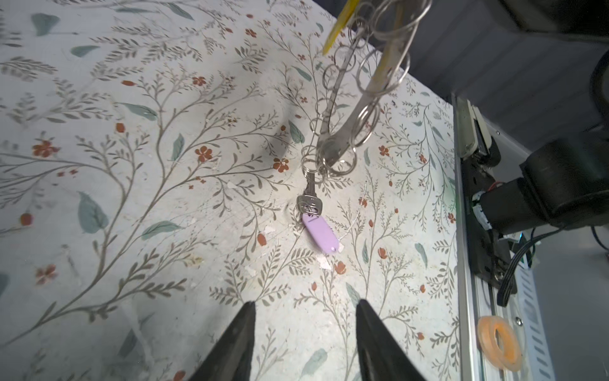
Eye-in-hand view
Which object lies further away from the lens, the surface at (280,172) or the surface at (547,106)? surface at (547,106)
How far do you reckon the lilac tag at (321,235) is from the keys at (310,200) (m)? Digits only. 0.036
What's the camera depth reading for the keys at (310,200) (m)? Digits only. 0.222
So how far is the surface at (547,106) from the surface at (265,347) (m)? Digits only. 0.694
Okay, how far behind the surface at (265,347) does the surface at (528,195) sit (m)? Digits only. 0.107
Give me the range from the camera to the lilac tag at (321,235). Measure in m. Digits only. 0.205
